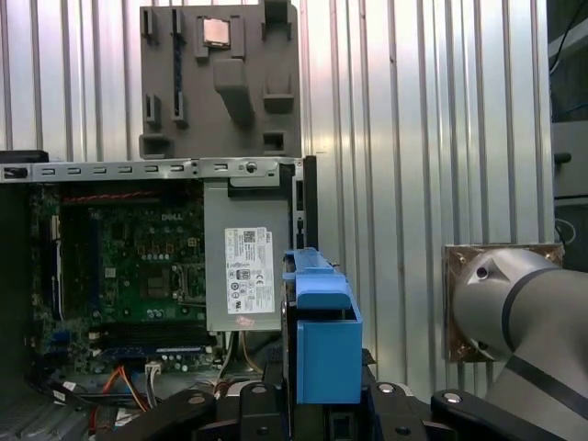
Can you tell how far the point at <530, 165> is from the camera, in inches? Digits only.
19.7

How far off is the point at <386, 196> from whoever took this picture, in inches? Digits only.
19.5

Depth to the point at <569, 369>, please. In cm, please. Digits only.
31.6

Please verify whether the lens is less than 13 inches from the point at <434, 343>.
No

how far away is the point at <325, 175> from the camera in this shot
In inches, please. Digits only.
19.4

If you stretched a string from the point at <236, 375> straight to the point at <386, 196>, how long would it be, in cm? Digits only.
30.5

